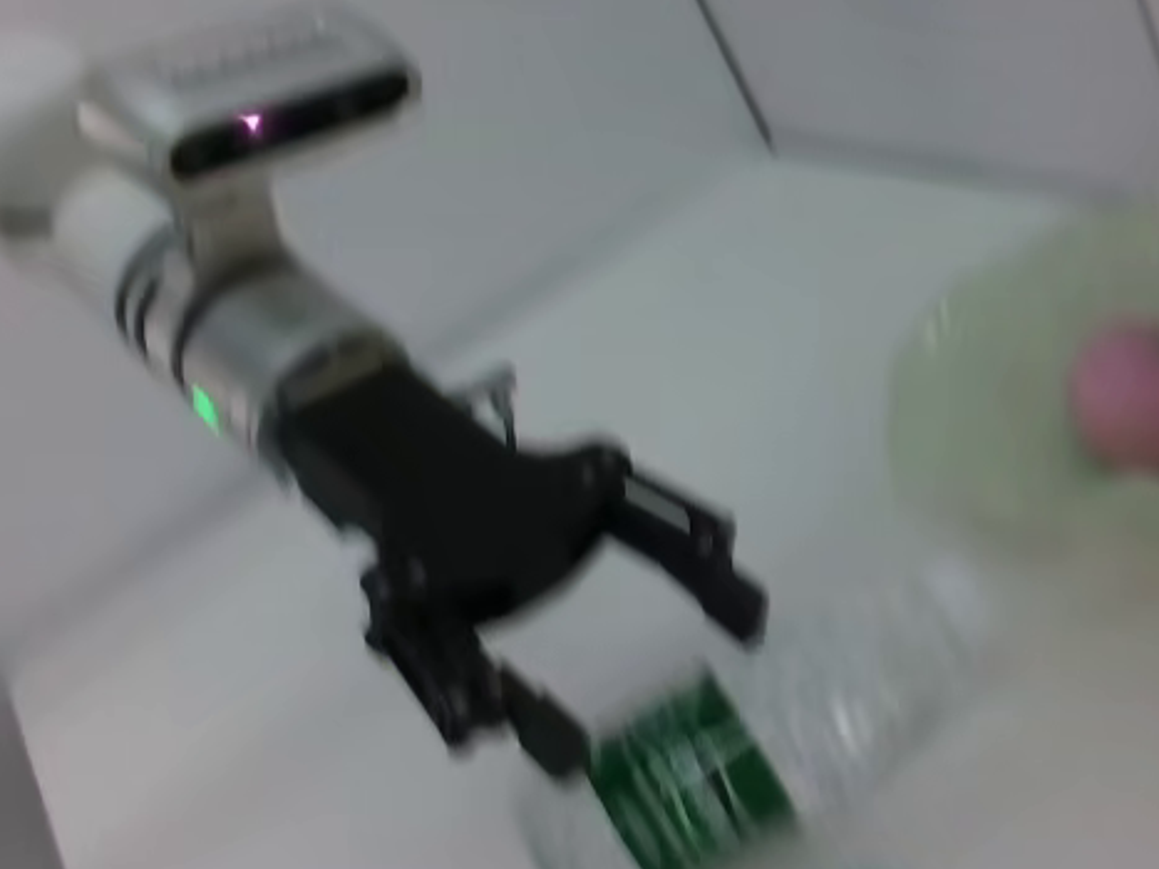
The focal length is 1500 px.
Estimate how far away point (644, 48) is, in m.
1.048
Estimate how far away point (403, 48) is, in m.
0.971
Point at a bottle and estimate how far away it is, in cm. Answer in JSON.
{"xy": [790, 731], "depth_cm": 56.2}
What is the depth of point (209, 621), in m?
0.848
